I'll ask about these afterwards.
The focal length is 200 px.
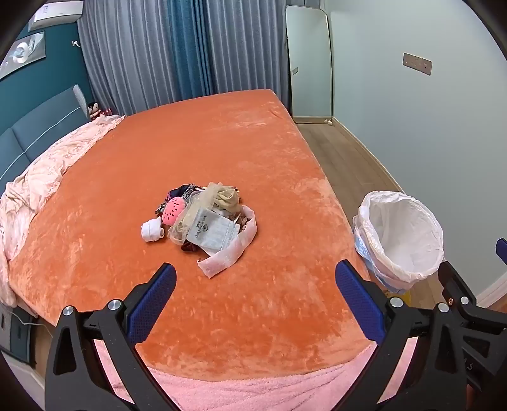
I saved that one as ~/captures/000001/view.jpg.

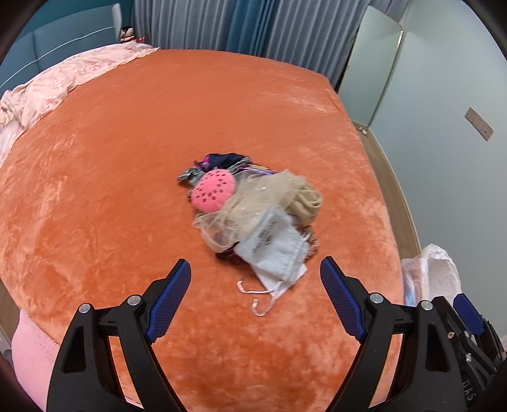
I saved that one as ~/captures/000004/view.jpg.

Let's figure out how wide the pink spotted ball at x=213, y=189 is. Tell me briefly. Probably around 7.5 cm.
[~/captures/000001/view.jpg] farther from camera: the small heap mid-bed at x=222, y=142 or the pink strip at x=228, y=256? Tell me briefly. The small heap mid-bed is farther.
